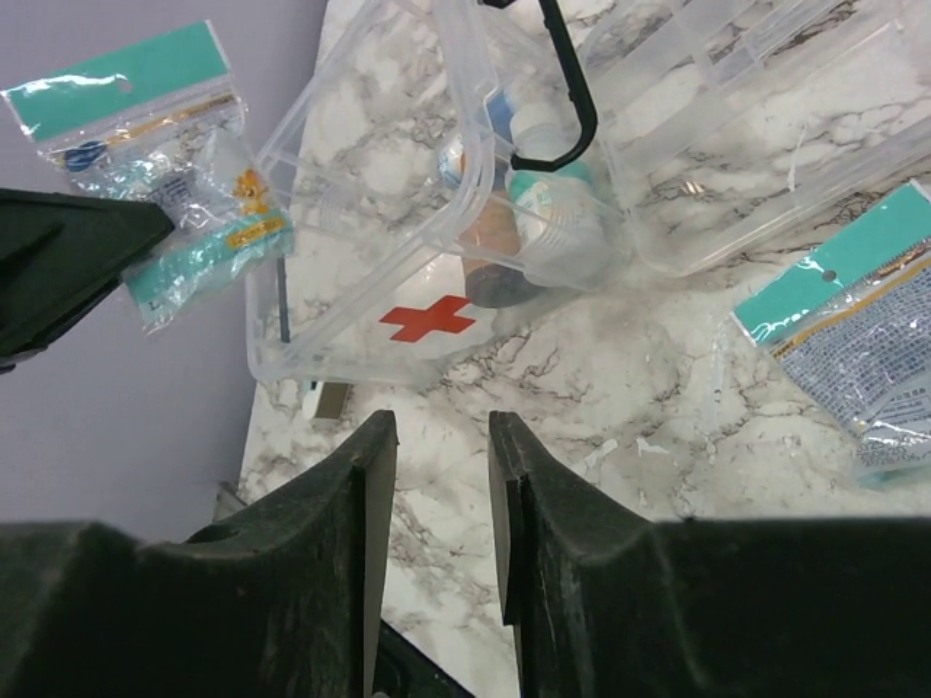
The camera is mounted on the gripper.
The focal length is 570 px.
Would nudging the camera rightward bring the teal-topped packet @ (140, 122) closer to the middle of the view? no
Pulled directly away from the camera, would the red cross @ (441, 319) lead the way ahead of the teal-topped packet @ (140, 122)? yes
If a laser pointer's dot moved from the teal-topped packet @ (140, 122) to the red cross @ (441, 319) on a screen displaying this picture, would it travel left or right? right
